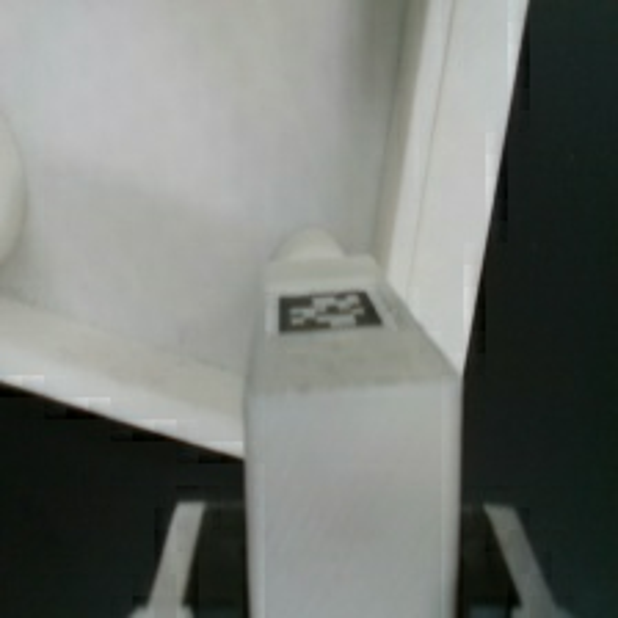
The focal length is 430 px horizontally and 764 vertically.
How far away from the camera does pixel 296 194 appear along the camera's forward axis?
0.495ft

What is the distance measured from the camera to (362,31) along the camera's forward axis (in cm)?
14.6

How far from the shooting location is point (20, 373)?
133 mm

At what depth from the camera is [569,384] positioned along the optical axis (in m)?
0.169

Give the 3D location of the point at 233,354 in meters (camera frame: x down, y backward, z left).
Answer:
(0.010, -0.157, 0.029)

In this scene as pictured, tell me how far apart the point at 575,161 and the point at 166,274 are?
148mm

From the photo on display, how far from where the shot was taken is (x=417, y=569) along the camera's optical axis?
0.198 feet

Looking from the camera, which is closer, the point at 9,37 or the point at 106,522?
the point at 9,37

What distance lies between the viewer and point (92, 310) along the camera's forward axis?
0.152m

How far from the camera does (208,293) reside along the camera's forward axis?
15.4 centimetres

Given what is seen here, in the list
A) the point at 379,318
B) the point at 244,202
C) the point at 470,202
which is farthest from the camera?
the point at 244,202

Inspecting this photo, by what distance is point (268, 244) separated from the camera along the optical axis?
0.153 m

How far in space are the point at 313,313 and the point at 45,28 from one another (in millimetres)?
117

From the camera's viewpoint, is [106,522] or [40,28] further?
[106,522]

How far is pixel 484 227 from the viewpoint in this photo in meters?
0.129

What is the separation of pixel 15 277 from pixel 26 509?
1.98 inches

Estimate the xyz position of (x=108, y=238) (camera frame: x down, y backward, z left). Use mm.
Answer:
(-13, -149, 70)

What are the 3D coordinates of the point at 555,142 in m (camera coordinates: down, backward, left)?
(-0.033, -0.157, -0.087)

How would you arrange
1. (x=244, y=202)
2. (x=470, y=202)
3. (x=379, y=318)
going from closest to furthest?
1. (x=379, y=318)
2. (x=470, y=202)
3. (x=244, y=202)

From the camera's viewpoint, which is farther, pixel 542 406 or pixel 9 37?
pixel 542 406

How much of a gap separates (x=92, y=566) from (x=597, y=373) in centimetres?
19.8

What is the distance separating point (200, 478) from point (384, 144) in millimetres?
97

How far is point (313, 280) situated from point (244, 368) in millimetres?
69
